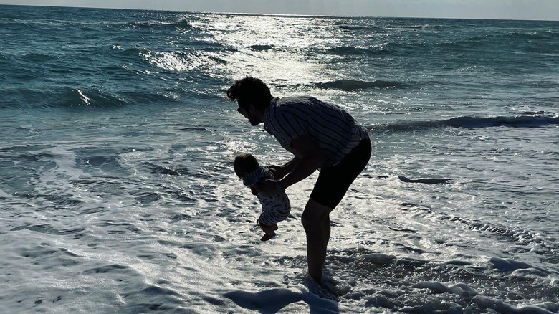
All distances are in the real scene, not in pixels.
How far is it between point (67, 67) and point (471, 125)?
14252 mm

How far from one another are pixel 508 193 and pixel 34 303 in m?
5.13

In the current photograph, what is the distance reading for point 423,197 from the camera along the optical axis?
6641 mm

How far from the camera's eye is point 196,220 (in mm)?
5906

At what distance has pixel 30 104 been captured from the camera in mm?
14000

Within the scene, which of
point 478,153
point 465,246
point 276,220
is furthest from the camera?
point 478,153

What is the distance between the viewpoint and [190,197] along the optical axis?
263 inches

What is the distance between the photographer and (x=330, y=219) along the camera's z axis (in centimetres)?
587

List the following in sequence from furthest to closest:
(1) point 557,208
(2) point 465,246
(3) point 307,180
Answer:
(3) point 307,180
(1) point 557,208
(2) point 465,246

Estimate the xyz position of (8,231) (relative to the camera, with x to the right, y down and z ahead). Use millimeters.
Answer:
(-2553, 705, 5445)

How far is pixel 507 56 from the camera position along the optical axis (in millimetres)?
29141

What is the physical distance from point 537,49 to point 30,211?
34200 millimetres

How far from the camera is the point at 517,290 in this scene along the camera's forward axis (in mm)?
4305

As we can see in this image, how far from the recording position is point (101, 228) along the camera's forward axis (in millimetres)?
5602

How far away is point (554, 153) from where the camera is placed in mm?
8750

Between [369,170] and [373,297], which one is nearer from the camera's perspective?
[373,297]

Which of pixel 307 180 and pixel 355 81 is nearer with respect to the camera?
pixel 307 180

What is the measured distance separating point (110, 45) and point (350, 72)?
1103cm

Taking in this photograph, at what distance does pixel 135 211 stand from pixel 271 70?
17.8 meters

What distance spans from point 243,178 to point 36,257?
2194mm

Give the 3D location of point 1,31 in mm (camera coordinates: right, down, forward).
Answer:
(-14776, -6675, 30703)

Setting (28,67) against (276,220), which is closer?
(276,220)

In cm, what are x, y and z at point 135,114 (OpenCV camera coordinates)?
(-331, -98, 1334)
